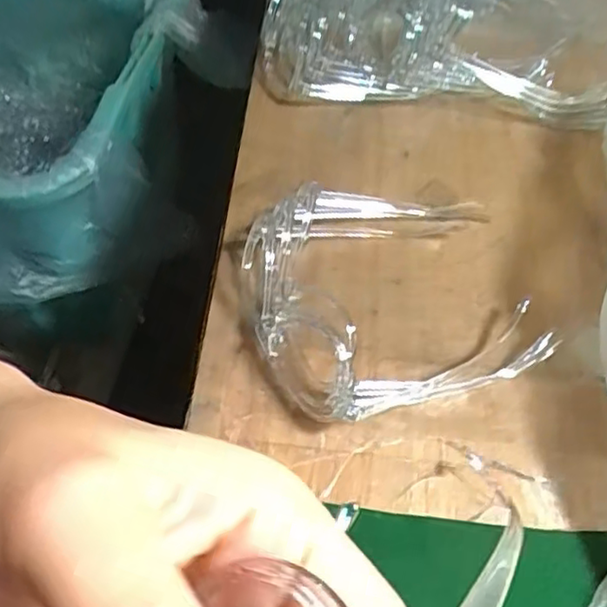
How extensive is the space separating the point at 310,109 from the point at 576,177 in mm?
203

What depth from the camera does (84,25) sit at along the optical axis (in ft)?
2.712

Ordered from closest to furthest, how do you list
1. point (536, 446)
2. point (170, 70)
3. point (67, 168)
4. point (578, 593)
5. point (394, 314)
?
point (578, 593) → point (536, 446) → point (394, 314) → point (67, 168) → point (170, 70)

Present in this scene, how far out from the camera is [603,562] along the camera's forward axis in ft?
1.015

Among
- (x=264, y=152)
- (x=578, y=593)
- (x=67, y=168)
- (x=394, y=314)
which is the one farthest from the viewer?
(x=67, y=168)

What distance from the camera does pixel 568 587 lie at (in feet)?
0.985

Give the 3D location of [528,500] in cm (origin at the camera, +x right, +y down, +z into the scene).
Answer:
(11.3, 9.9, 32.6)

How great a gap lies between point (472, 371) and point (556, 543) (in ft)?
0.311

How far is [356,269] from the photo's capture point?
40.8 cm

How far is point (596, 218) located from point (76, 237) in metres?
0.470

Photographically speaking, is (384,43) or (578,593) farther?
(384,43)

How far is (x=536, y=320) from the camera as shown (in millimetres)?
385

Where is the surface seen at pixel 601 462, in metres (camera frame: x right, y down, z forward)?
(0.159, 0.084, 0.344)

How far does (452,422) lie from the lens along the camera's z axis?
34.9 cm

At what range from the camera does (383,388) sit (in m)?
0.337

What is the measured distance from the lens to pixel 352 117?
0.488 meters

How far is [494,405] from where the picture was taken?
0.356m

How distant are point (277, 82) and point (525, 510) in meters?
0.367

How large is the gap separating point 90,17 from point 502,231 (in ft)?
2.097

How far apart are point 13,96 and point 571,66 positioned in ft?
2.421

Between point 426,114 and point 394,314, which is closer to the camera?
point 394,314

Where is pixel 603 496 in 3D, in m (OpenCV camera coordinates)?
(0.154, 0.099, 0.332)

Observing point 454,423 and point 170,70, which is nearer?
point 454,423
